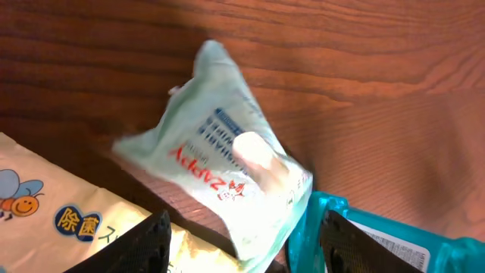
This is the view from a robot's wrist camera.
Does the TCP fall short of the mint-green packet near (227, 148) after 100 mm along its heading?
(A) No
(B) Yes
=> (A)
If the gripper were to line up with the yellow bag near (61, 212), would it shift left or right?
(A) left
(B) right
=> (A)
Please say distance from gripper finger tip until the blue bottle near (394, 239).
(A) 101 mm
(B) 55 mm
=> (A)
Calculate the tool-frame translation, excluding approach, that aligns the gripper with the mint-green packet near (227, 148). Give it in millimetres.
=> left: 8 mm, then up: 6 mm
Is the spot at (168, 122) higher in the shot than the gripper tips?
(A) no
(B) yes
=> (B)
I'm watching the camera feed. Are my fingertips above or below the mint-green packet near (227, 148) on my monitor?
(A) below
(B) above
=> (A)
